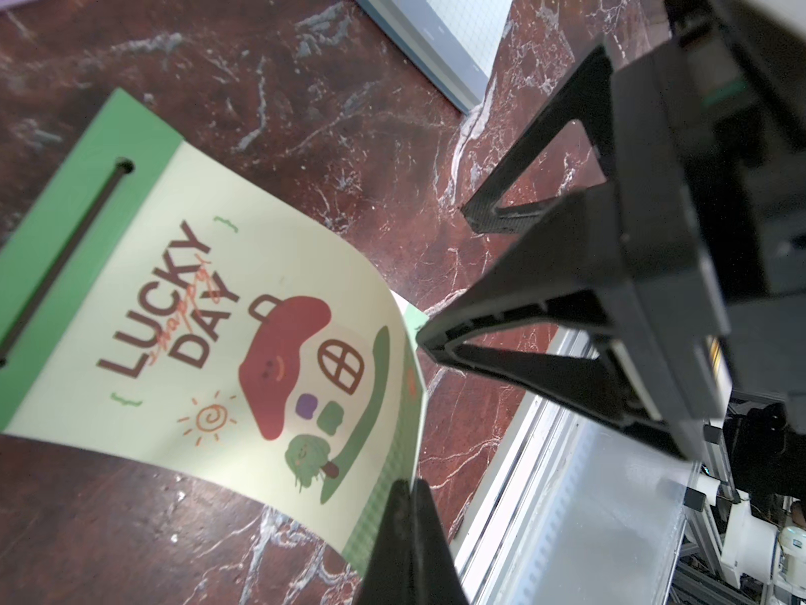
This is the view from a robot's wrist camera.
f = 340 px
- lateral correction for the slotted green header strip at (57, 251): left
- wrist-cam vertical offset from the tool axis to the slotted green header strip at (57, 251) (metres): up: 0.058
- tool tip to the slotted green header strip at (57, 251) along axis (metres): 0.027
